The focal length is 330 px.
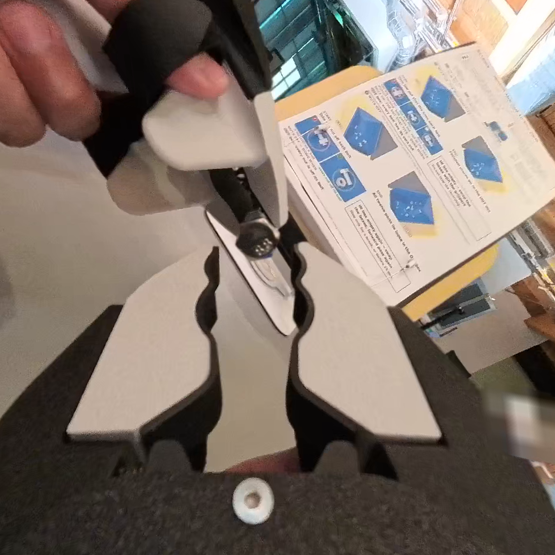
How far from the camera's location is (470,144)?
0.502 m

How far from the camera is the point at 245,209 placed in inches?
6.57

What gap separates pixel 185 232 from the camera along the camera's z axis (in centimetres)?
38.9

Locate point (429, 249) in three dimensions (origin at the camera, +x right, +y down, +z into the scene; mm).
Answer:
(200, -39, 452)

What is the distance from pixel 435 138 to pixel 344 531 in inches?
21.33

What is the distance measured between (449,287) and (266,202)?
0.378m

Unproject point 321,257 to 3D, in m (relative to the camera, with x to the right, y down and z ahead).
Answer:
(0.015, -0.007, 0.116)

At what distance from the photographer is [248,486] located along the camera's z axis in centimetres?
5.2

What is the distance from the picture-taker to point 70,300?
0.201 metres

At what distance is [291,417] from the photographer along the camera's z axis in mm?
78

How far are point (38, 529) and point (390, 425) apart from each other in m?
0.059

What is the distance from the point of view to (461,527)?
0.162ft

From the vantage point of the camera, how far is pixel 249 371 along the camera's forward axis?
34.2 cm

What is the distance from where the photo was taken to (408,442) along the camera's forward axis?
6.4cm

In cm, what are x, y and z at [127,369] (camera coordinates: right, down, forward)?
(-3.4, 2.0, 7.3)

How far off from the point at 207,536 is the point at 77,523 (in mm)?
18
